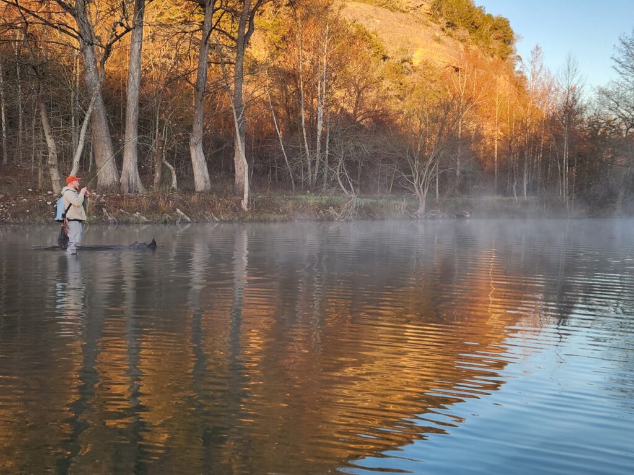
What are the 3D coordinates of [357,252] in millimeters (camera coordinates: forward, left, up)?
(21484, -1237, -444)

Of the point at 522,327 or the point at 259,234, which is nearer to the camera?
the point at 522,327

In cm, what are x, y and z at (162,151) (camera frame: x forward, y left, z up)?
(3572, 784, 435)

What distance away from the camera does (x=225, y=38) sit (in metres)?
49.7

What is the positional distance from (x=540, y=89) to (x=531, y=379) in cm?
5812

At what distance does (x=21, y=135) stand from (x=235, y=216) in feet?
39.0

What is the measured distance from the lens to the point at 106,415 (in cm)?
580

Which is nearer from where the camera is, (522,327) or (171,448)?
(171,448)

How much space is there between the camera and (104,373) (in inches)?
280

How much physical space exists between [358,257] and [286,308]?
870 centimetres

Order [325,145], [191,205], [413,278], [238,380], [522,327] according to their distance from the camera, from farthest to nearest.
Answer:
[325,145], [191,205], [413,278], [522,327], [238,380]

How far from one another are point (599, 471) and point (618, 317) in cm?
705

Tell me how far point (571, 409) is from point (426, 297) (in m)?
6.47

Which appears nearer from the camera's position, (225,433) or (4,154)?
(225,433)

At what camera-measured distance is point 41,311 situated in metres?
10.5

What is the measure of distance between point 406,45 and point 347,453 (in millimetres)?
76880

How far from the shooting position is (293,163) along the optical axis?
1859 inches

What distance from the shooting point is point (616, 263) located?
2020cm

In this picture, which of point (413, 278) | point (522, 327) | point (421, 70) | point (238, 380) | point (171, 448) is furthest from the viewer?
point (421, 70)

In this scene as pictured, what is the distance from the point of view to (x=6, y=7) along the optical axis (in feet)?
106

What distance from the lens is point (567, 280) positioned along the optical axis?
53.1ft

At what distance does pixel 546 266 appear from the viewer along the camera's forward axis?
19172 millimetres

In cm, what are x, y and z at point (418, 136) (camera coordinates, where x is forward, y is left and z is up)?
(4334, -623, 619)
